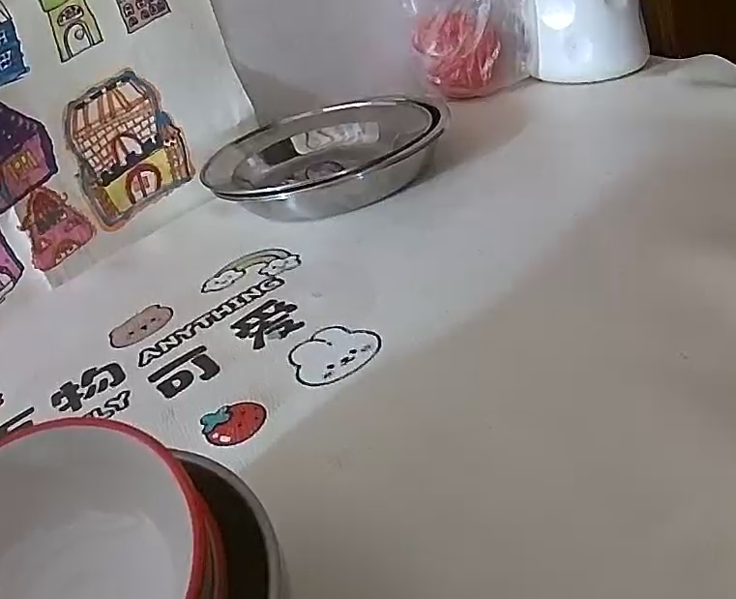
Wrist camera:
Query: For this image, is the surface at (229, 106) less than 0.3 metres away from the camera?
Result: nope
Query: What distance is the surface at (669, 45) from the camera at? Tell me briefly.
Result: The surface at (669, 45) is at a depth of 57.9 centimetres.
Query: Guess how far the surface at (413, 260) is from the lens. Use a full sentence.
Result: The surface at (413, 260) lies at roughly 36.4 centimetres from the camera.
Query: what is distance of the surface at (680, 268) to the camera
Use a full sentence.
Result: The distance from the camera to the surface at (680, 268) is 30.1 centimetres.
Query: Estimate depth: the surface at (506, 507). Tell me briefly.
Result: The surface at (506, 507) is at a depth of 21.6 centimetres.
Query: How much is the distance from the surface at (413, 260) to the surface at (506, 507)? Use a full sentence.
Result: The actual distance between the surface at (413, 260) and the surface at (506, 507) is close to 17.1 centimetres.
